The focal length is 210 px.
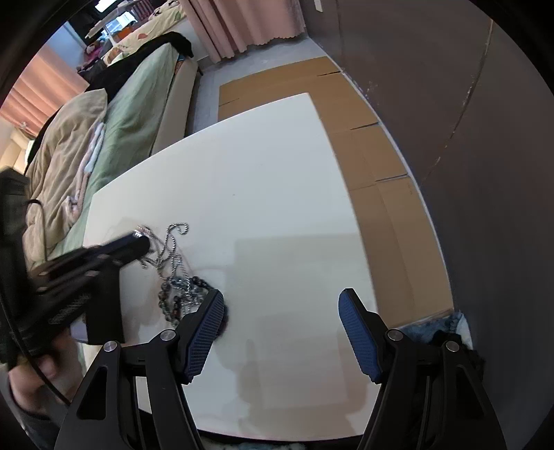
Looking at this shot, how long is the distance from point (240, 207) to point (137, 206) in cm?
16.6

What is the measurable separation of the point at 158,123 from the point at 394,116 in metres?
0.828

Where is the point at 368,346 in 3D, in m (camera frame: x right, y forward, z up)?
(0.035, 0.071, -0.043)

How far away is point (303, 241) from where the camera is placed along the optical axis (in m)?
0.171

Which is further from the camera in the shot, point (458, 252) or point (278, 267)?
point (458, 252)

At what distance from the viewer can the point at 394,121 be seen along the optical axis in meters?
0.585

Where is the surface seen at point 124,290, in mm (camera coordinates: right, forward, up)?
(-197, 213, -67)

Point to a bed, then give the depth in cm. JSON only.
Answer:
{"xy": [115, 132], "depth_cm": 40.2}

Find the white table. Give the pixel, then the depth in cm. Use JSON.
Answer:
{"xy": [277, 207], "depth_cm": 18.7}

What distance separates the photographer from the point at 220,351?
0.535ft

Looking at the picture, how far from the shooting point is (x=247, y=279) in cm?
17.6

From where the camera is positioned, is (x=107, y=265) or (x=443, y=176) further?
(x=443, y=176)

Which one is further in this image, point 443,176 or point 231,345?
point 443,176

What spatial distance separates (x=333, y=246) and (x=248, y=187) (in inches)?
3.91

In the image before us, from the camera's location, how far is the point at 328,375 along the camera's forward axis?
0.441 feet

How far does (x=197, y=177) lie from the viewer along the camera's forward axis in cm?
22.6

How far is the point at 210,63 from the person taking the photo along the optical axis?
111.3 cm

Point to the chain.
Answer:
[172,243]

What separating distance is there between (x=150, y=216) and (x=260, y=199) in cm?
14.9

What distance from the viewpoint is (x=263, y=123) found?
0.222 meters
